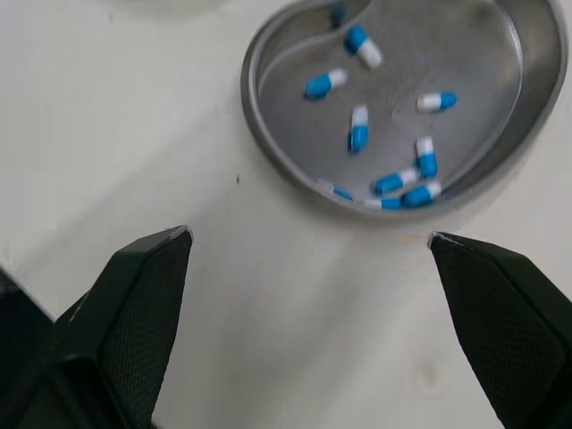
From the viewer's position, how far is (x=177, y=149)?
151 millimetres

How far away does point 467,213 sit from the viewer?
16.4 centimetres

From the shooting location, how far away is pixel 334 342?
145mm

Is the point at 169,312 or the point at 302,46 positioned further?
the point at 302,46

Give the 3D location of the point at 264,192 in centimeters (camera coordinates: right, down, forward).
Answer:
(-0.9, -1.1, 15.3)

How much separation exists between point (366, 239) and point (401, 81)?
0.08 metres

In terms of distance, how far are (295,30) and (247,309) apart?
12.3cm

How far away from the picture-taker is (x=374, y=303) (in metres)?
0.15

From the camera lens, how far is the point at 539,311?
6.1 cm

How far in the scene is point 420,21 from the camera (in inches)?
7.07

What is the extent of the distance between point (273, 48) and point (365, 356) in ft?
0.45

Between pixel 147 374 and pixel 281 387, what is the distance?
83 mm

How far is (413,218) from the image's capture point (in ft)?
0.46

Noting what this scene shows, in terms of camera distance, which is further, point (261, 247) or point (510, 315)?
point (261, 247)

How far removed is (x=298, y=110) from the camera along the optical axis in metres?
0.16

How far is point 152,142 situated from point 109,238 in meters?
0.04

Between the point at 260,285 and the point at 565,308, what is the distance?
0.341 feet

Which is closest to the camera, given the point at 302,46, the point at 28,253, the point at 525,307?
the point at 525,307

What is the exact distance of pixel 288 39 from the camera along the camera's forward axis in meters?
0.16

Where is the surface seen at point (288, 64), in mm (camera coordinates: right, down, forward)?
(2, -70, 159)

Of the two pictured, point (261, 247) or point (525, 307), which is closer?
point (525, 307)

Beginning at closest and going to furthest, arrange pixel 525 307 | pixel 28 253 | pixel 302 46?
pixel 525 307
pixel 28 253
pixel 302 46

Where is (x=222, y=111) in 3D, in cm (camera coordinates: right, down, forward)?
(-2.8, -4.8, 15.7)
